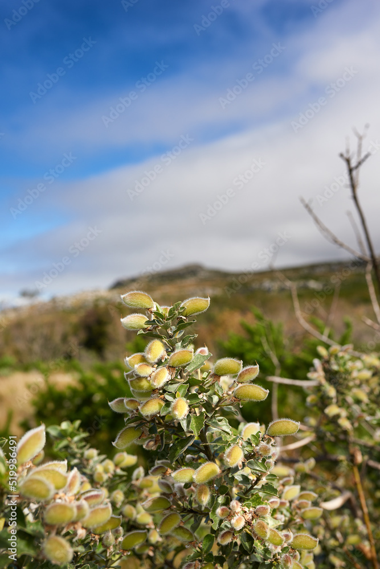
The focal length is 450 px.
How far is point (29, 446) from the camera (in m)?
0.193
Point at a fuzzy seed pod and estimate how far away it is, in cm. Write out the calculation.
Pixel: (31, 444)
Edge pixels: (17, 463), (44, 425)
Apparent size = sqrt((44 - 17)^2 + (463 - 425)^2) = 47 px
Physical size ≈ 2.0 cm
Depth = focal length * physical size / apparent size = 450 * 2.0 / 47 = 19.1 cm
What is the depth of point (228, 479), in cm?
23.6
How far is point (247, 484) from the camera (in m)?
0.245
